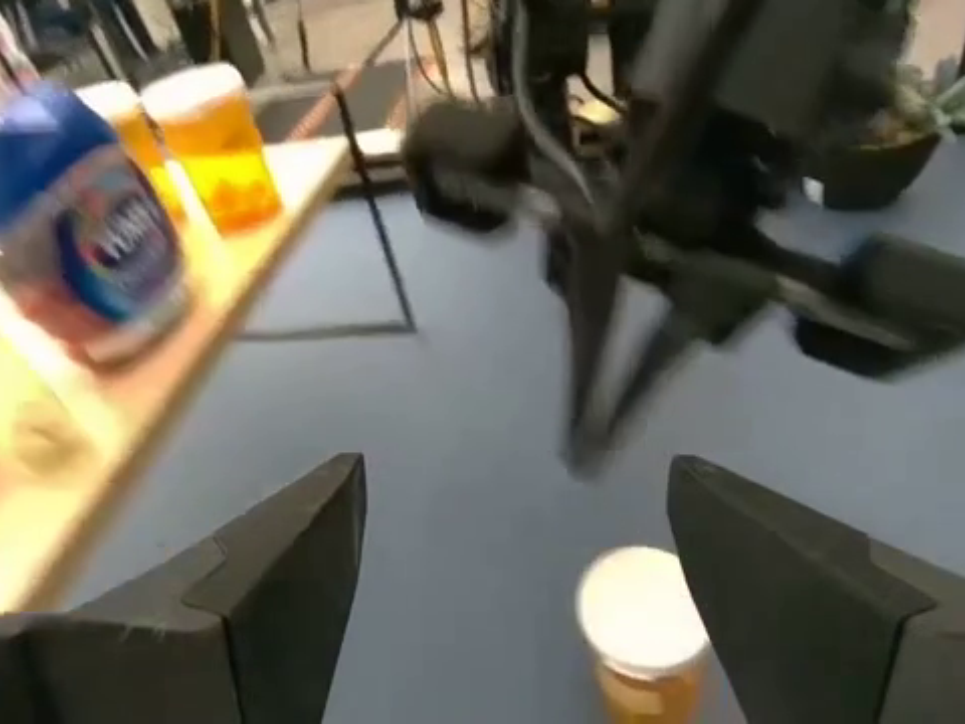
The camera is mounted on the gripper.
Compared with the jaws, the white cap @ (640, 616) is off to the right.
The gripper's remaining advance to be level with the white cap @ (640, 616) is 83 mm.
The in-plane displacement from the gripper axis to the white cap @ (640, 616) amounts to 51 mm right and 99 mm down.
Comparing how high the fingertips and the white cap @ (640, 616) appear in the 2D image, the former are higher.
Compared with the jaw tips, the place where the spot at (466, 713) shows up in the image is lower.
